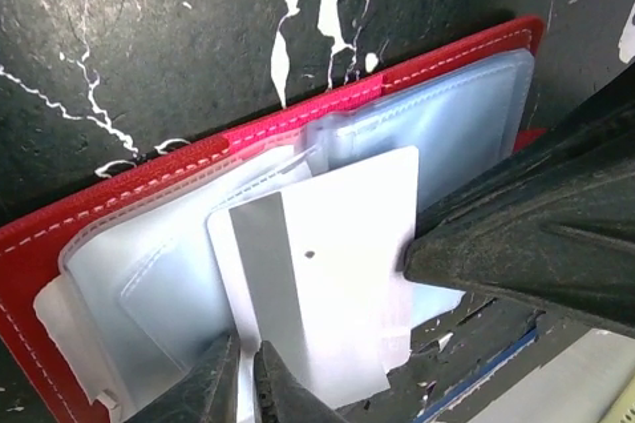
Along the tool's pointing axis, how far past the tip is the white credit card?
0.3 in
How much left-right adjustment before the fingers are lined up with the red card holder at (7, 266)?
1.7 in left
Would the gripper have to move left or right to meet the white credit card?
right
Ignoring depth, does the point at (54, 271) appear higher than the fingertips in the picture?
yes
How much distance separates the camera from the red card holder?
3.8 in
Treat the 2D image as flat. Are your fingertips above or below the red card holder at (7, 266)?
below
